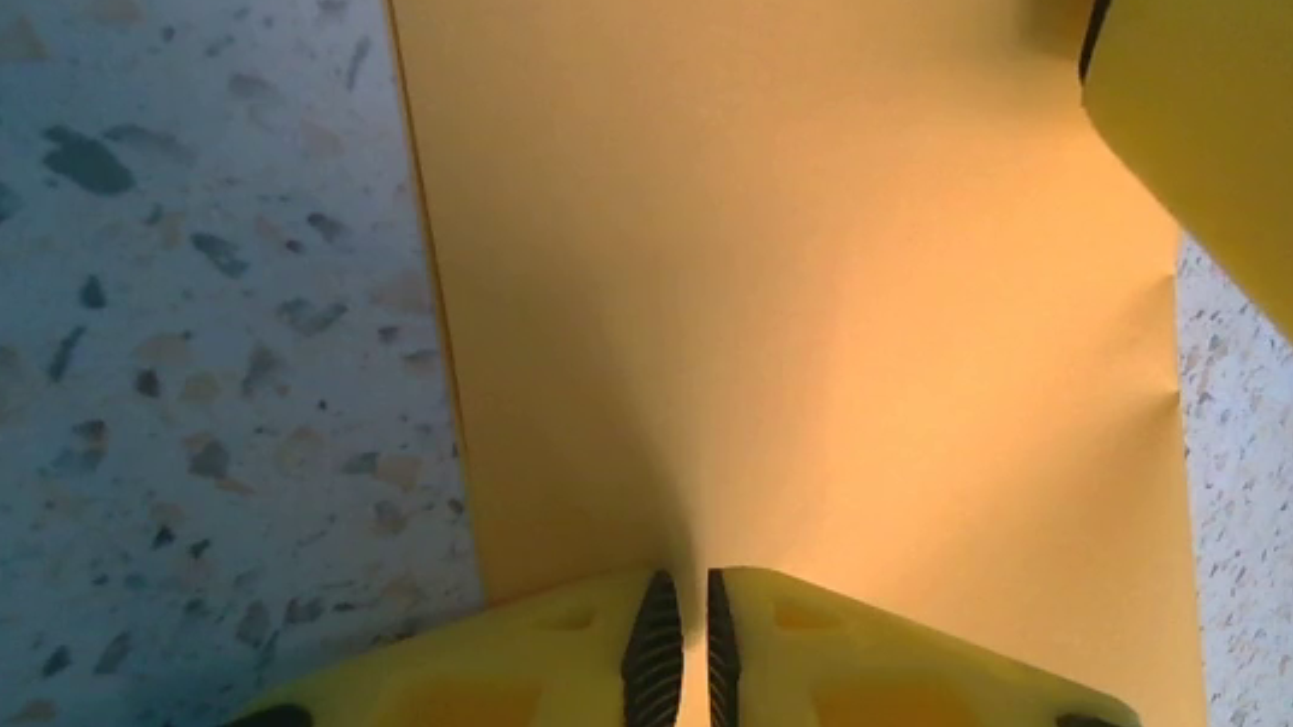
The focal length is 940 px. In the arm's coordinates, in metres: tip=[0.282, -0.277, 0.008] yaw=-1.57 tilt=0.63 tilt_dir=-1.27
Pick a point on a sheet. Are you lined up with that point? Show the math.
Sheet: pixel (812, 126)
Going straight down, the gripper lands at: (679, 612)
Offset right in the picture ≈ 0.014 m
Offset up in the picture ≈ 0.047 m
Picture right, in the arm's axes = (cos(yaw), sin(yaw)) = (cos(-1.57), sin(-1.57)) = (0.001, -1.000)
Picture up, in the arm's axes = (-sin(yaw), cos(yaw)) = (1.000, 0.001)
Move = offset right × picture right + offset up × picture up = 0.014 × (0.001, -1.000) + 0.047 × (1.000, 0.001) = (0.047, -0.014) m
Goal = tip + move = (0.282, -0.277) + (0.047, -0.014) = (0.329, -0.291) m
Distance to move = √(0.047² + (-0.014)²) = 0.049 m
Lined up (within 0.02 m)? 0.049 ≥ 0.02, so no
